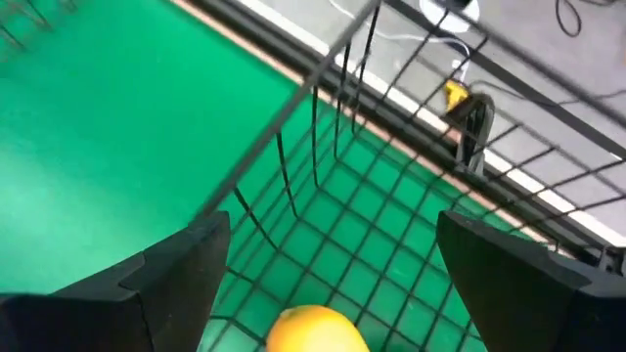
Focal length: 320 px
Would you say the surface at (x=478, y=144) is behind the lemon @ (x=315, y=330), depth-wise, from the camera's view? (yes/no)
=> Yes
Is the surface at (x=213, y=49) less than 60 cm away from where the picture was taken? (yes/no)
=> Yes
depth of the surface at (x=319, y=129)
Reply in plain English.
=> The range from the camera to the surface at (x=319, y=129) is 27.3 cm.
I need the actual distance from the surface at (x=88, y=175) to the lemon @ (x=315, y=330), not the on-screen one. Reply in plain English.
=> The lemon @ (x=315, y=330) lies at a distance from the surface at (x=88, y=175) of about 19.6 cm.
